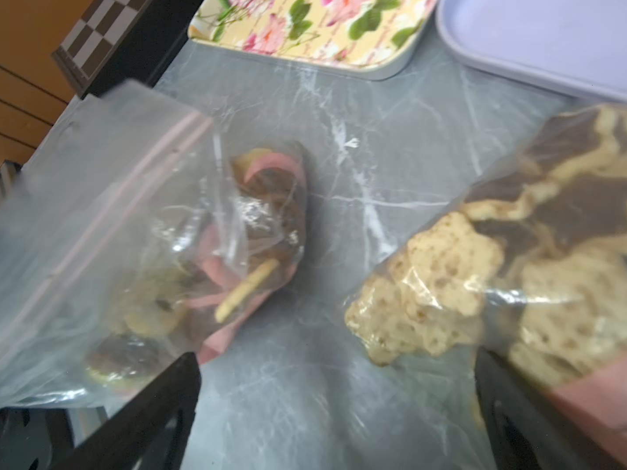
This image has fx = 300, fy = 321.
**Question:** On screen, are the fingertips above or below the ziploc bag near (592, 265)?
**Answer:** below

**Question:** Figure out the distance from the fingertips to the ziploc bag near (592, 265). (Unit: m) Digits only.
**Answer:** 0.074

